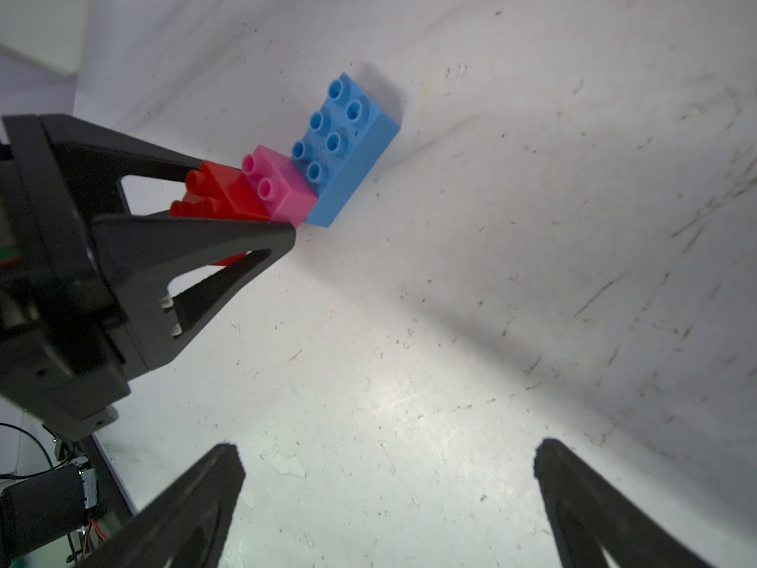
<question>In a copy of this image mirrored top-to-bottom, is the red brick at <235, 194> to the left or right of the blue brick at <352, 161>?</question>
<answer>left</answer>
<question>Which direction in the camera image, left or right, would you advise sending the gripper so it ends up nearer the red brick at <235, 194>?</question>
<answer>left</answer>
